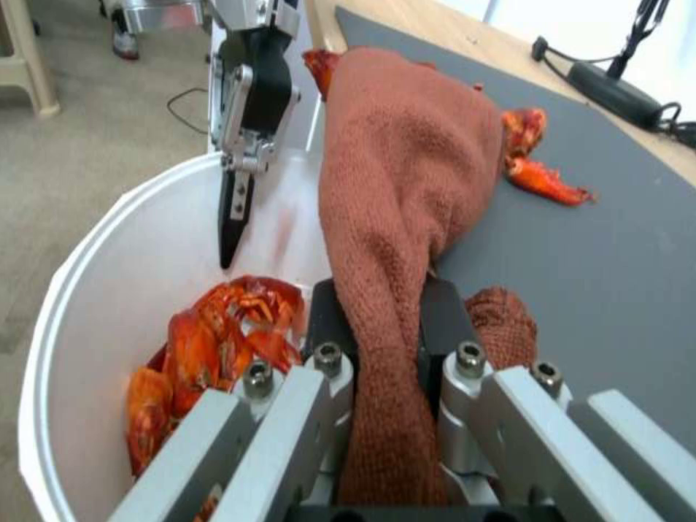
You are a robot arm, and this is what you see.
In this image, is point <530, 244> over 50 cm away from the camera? No
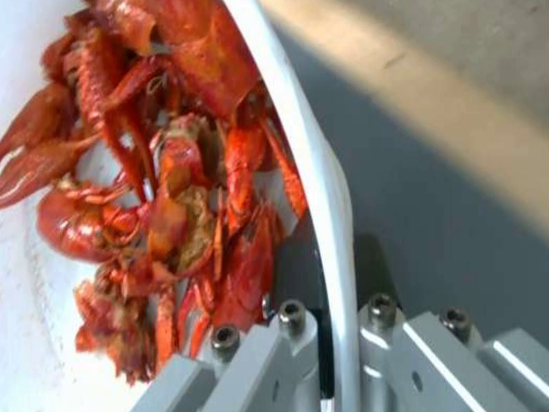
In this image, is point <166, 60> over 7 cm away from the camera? Yes
